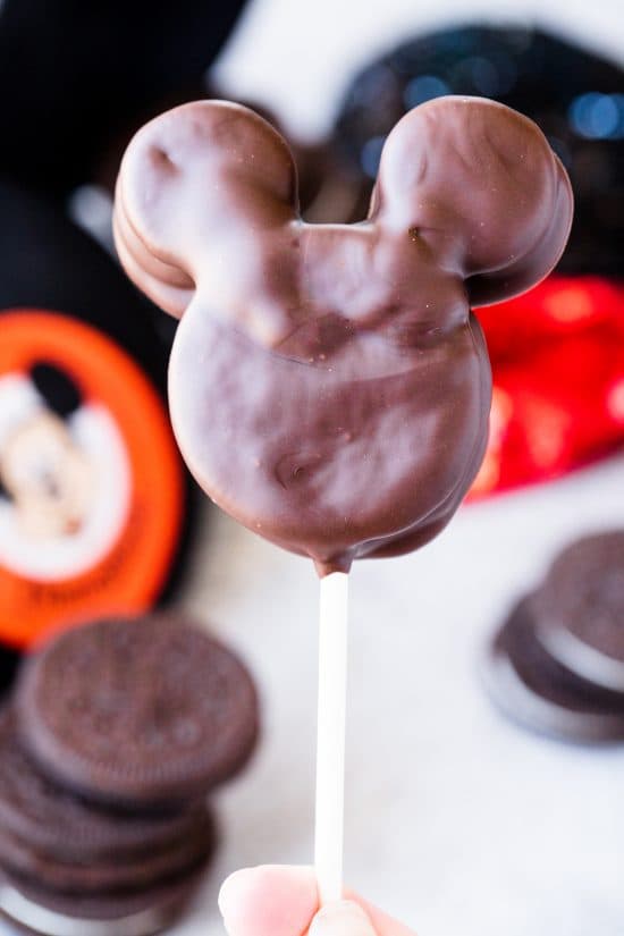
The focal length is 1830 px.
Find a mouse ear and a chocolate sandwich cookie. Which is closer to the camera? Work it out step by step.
Mouse ear: at (199, 196), depth ≈ 25.5 cm
Chocolate sandwich cookie: at (137, 710), depth ≈ 40.0 cm
Comparison: 25.5 < 40.0
Answer: mouse ear
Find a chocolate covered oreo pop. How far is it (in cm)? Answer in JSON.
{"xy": [336, 336], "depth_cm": 25.6}
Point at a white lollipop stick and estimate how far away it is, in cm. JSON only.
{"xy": [330, 735], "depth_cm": 26.4}
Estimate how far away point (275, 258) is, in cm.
25.4
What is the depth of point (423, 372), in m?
0.257
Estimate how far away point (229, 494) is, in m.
0.257
